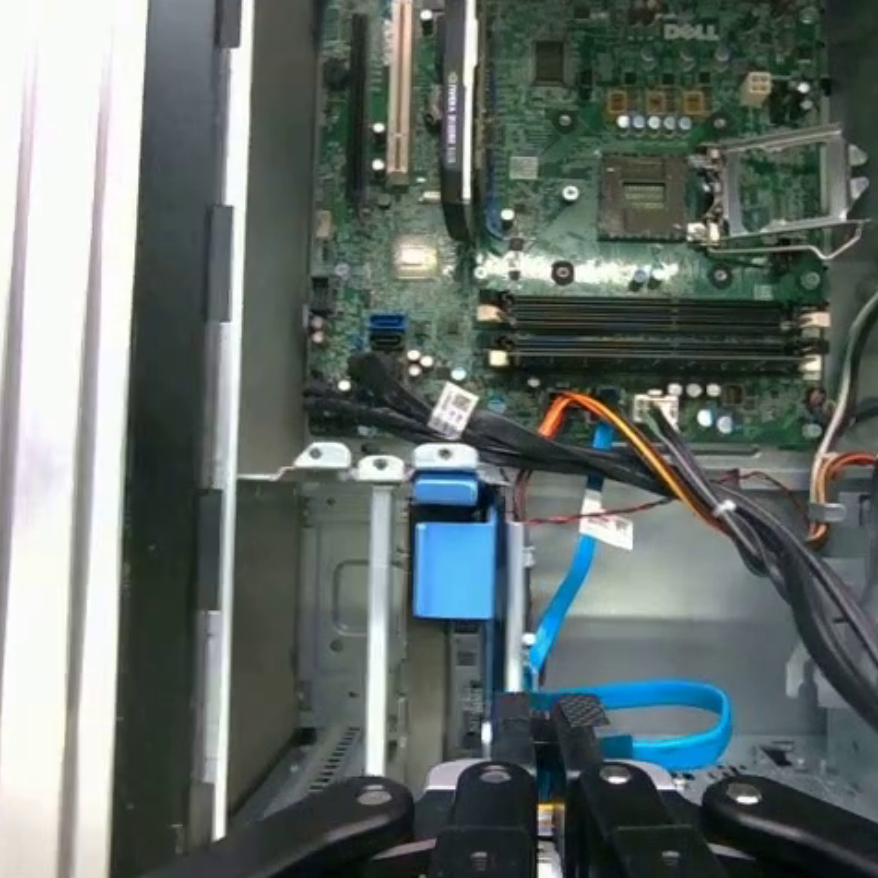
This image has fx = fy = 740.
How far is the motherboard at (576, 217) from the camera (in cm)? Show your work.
Actual span ≈ 23.2 cm
Edges: (314, 214), (813, 221)
Apparent span = √((813 - 314)² + (221 - 214)²) = 499 px
Distance from the camera = focal length · actual span / apparent span = 740 · 23.2 / 499 = 34.4 cm
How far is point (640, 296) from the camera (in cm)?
34.8
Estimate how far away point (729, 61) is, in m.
0.35
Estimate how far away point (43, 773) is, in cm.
35.5
